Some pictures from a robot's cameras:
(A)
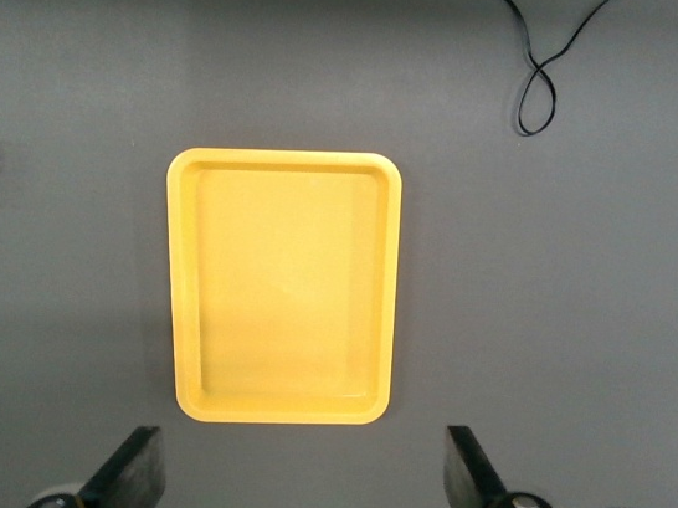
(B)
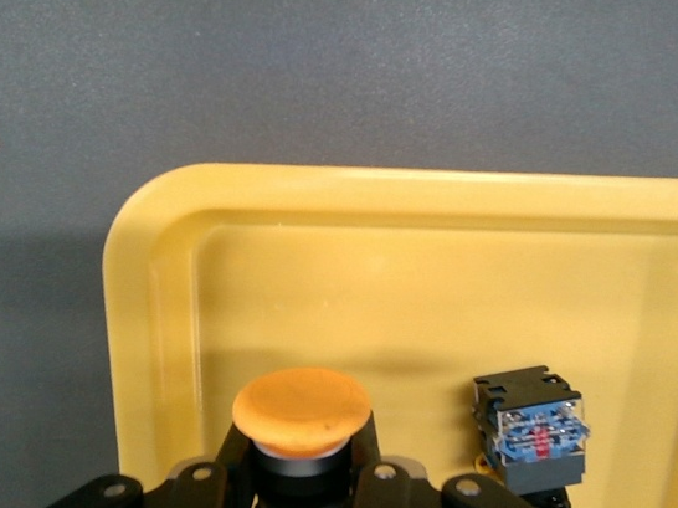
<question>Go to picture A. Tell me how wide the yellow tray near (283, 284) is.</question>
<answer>Roughly 26.7 cm.</answer>
